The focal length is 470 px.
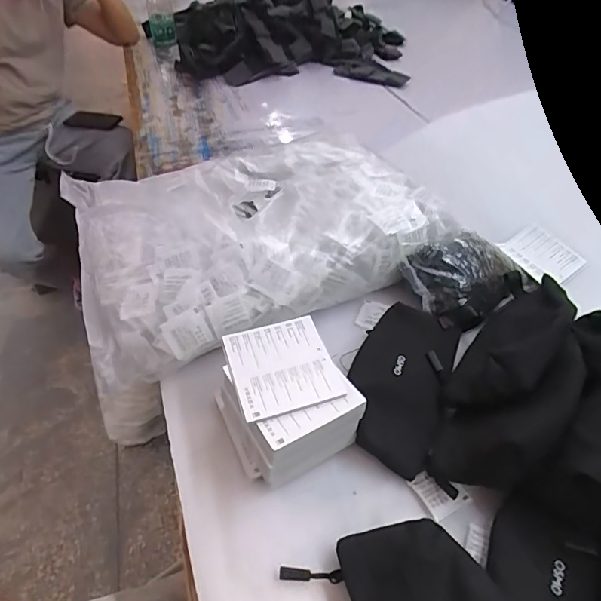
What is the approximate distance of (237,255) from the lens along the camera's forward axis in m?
0.515

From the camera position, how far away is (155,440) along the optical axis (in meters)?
1.318

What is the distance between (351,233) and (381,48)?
1.009 metres

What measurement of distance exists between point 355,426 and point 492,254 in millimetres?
293

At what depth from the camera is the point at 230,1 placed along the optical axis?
49.81 inches

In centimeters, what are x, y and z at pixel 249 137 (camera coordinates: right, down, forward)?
(-10.4, -33.6, 97.0)

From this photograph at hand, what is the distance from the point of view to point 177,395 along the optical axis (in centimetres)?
48.7

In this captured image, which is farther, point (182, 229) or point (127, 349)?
point (182, 229)

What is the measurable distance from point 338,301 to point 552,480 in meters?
0.277

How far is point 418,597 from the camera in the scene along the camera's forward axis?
1.055ft

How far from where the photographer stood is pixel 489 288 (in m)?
0.546

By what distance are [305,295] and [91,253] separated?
27.9 centimetres

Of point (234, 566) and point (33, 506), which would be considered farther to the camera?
point (33, 506)

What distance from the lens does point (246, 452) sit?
44.2 centimetres

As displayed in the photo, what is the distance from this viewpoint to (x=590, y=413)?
391 millimetres

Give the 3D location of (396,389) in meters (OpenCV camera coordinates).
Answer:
(0.093, 0.087, 0.458)

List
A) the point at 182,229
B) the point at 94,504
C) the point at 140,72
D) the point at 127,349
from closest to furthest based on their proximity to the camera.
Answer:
the point at 127,349
the point at 182,229
the point at 94,504
the point at 140,72

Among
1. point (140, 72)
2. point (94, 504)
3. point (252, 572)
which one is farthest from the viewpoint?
point (140, 72)

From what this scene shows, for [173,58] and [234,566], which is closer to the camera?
[234,566]

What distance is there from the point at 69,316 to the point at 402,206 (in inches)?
57.72

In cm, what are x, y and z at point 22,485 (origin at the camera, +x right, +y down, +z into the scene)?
(-75.7, 50.3, 127.7)

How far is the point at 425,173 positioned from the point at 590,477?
67.4cm

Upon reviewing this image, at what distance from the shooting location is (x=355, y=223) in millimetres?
568
